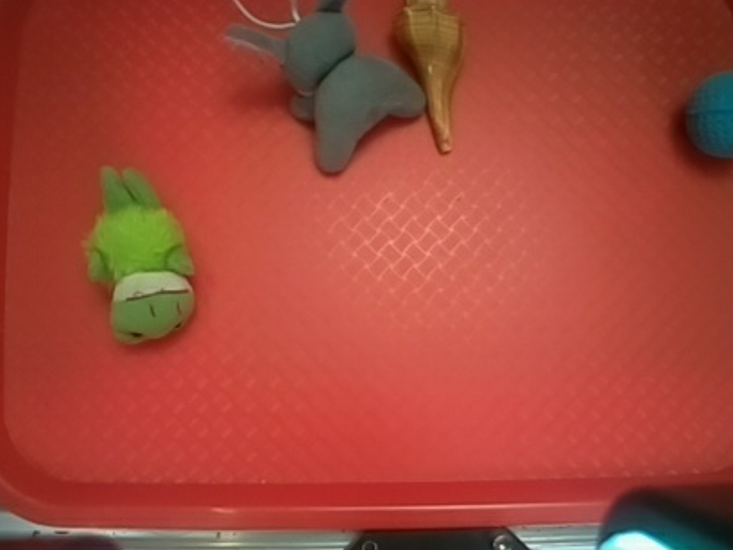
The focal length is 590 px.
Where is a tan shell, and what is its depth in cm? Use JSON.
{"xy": [432, 52], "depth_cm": 26.6}
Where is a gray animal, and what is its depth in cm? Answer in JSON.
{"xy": [334, 79], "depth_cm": 25.2}
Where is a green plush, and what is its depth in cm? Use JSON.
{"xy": [142, 267], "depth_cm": 24.8}
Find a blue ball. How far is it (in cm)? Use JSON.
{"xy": [732, 113], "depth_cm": 24.9}
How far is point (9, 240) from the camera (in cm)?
27.3
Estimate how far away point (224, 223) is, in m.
0.28
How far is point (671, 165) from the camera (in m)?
0.28
